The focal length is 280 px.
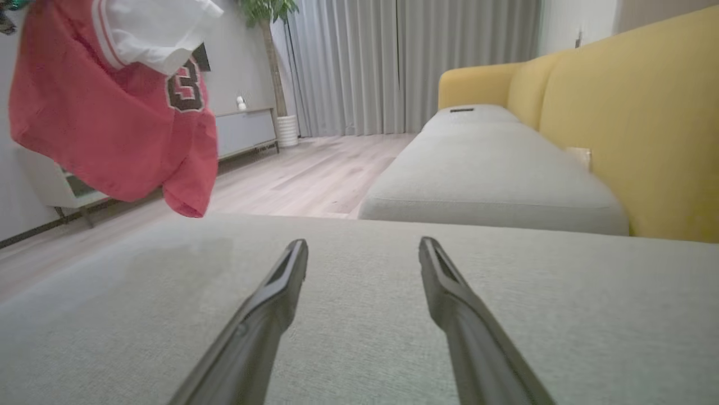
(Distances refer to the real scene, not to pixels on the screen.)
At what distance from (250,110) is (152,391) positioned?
9.809 feet

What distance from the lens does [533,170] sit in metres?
0.662

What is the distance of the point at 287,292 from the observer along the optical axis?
0.085 m

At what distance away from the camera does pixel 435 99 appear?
11.491 feet

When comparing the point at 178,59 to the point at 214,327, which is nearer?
the point at 214,327

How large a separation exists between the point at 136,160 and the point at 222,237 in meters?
0.159

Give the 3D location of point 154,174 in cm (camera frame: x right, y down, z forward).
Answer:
(-25.0, -6.1, 33.1)

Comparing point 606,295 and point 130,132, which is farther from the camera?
point 130,132

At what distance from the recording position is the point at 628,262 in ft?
0.944

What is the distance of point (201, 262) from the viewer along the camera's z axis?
14.48 inches

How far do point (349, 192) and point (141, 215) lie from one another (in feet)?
4.382

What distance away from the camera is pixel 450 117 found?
1.714 m

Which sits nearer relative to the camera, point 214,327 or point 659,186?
point 214,327

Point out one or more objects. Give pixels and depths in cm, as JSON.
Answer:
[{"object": "garment", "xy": [113, 118], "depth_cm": 29.0}]

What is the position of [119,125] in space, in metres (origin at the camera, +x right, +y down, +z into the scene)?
(-0.263, -0.109, 0.294)

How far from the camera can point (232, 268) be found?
345 mm

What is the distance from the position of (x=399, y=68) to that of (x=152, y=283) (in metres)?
3.812

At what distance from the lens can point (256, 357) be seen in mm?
67
